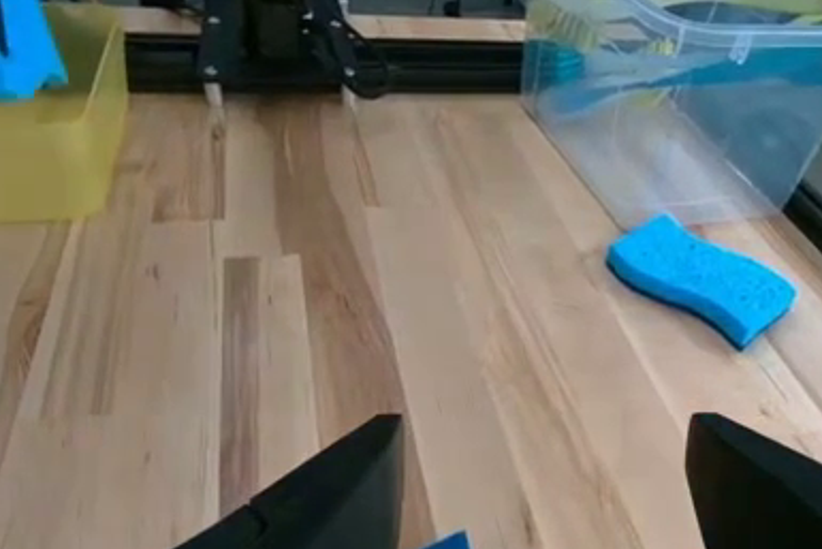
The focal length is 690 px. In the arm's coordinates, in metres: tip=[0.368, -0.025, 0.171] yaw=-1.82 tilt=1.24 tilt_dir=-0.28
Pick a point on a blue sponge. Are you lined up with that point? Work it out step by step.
Blue sponge: pixel (671, 265)
Spot straight below the gripper: below the image
Offset right in the image ≈ 0.115 m
Offset up in the image ≈ 0.285 m
Image right, in the arm's axes = (cos(yaw), sin(yaw)) = (cos(-1.82), sin(-1.82)) = (-0.247, -0.969)
Image up, in the arm's axes = (-sin(yaw), cos(yaw)) = (0.969, -0.247)
Move = offset right × image right + offset up × image up = 0.115 × (-0.247, -0.969) + 0.285 × (0.969, -0.247) = (0.248, -0.182) m
Target = tip + move = (0.368, -0.025) + (0.248, -0.182) = (0.616, -0.207) m
Distance to move = √(0.248² + (-0.182)²) = 0.308 m
Lined up (within 0.02 m)? 0.308 ≥ 0.02, so no
